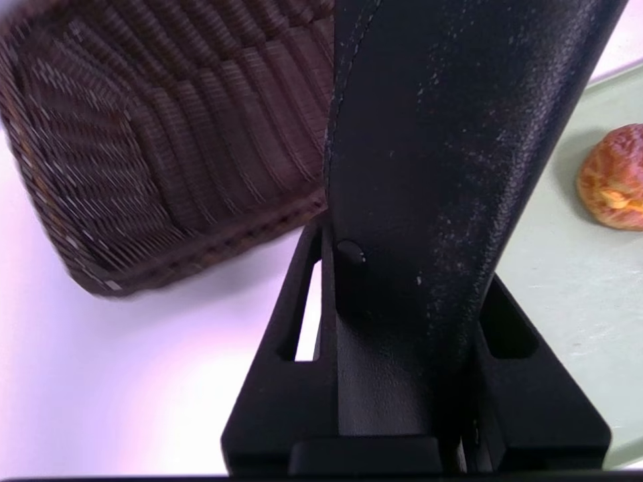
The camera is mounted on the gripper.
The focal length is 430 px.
Prompt: Let me know the depth of the point at x=355, y=208.
a) 3.2 inches
b) 0.4 inches
c) 0.8 inches
d) 1.6 inches
Response: a) 3.2 inches

Prompt: Please tell me whether the point at x=226, y=323 or the cloth at x=438, y=134 is farther from the camera.
a) the point at x=226, y=323
b) the cloth at x=438, y=134
Response: a) the point at x=226, y=323

Prompt: Say the depth of the basket at x=144, y=134.
a) 1.5 inches
b) 3.1 inches
c) 6.6 inches
d) 13.9 inches
Response: d) 13.9 inches

Prompt: please estimate depth for the point at x=481, y=116
a) 5.4 inches
b) 2.6 inches
Response: b) 2.6 inches

Prompt: Are the camera and the point at x=140, y=434 separated by more than 21 inches?
a) Yes
b) No
Response: b) No

Prompt: Depth estimate for the point at x=33, y=286, please.
a) 15.0 inches
b) 9.8 inches
Response: a) 15.0 inches

Prompt: What's the range from the camera to the point at x=29, y=63?
a) 11.1 inches
b) 21.9 inches
Response: a) 11.1 inches

